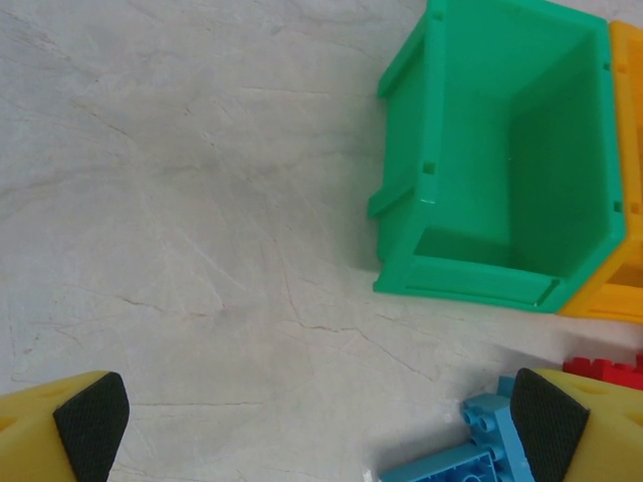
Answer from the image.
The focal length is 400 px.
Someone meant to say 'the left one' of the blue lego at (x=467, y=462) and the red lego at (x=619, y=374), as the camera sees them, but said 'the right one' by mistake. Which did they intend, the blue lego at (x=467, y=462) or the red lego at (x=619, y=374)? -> the blue lego
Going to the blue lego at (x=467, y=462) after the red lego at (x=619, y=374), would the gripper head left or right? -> left
